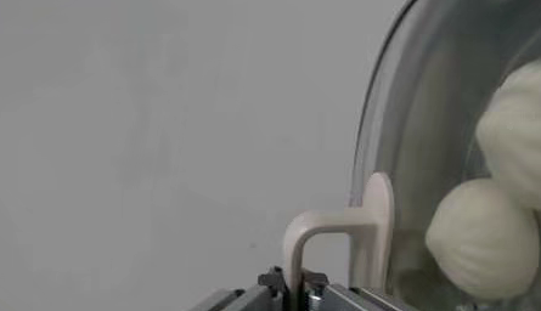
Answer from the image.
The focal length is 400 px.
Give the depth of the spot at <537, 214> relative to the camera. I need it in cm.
23.6 centimetres
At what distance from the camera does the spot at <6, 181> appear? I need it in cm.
48.8 centimetres
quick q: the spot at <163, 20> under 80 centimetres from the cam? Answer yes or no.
Yes
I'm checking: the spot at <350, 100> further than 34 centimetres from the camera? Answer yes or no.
Yes
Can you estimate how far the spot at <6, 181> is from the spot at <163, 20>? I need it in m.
0.277 metres
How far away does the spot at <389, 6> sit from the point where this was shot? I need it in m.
0.487 metres
